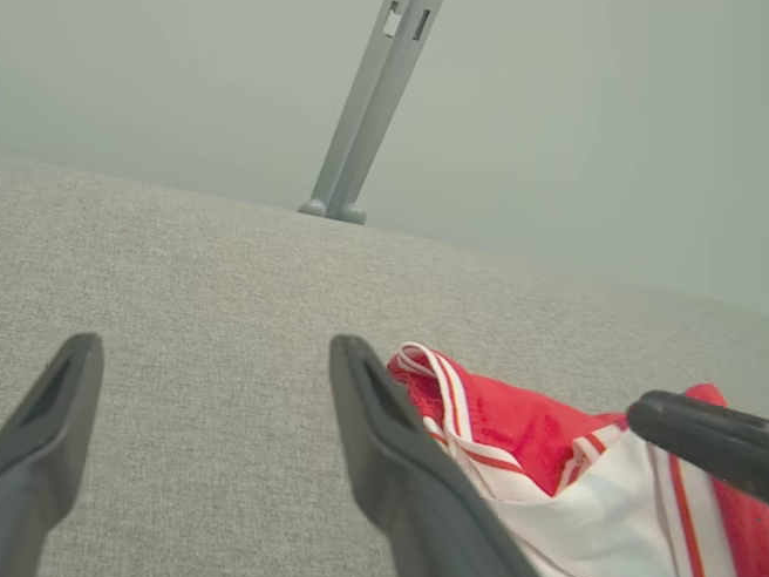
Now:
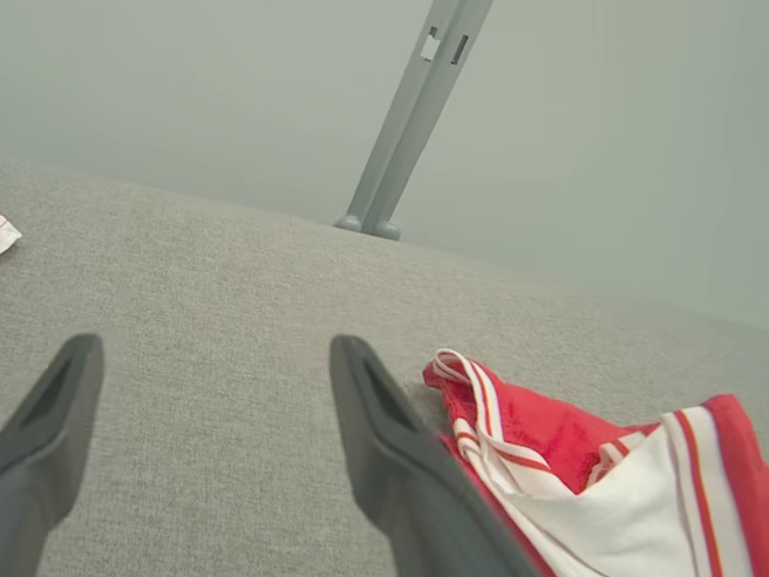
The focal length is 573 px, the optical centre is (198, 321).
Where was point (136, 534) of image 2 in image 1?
[74, 565]
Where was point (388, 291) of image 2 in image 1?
[351, 279]
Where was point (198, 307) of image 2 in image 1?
[148, 305]
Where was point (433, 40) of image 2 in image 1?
[394, 15]
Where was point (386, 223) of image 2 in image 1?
[351, 206]
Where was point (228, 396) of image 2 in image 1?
[178, 402]
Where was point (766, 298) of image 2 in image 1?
[726, 270]
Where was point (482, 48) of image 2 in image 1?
[445, 23]
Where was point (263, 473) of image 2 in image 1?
[216, 486]
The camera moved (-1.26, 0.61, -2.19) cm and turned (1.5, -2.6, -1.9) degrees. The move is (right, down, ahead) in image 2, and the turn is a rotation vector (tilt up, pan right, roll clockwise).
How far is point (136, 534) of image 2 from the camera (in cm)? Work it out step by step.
Same point in image 1: (74, 565)
Lens distortion: small
Corrected for the turn = (74, 565) rotated by (-1.5, 2.6, 1.9) degrees = (91, 577)
Disparity in x = 91 - 136 = -45 px
Pixels from centre = 91 - 198 = -107 px
Depth = (focal length * move right - pixels from centre * move ahead) / disparity = (573 * (-1.26) - (-107) * (-2.19)) / (-45) = (-721.98 - 234.33) / (-45) = -956.31 / (-45) = 21.3 cm
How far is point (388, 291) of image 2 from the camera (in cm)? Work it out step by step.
Same point in image 1: (351, 279)
Lens distortion: small
Corrected for the turn = (351, 279) rotated by (-1.5, 2.6, 1.9) degrees = (380, 299)
Disparity in x = 380 - 388 = -8 px, too small to triangulate
Depth: about 38.5 cm
